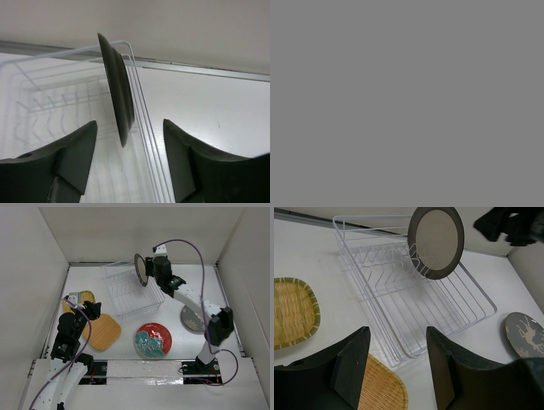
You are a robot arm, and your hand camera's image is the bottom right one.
In a straight line, how far is the yellow woven plate located at column 381, row 393 from the fingertips? Answer in mm. Leave out the unit. 261
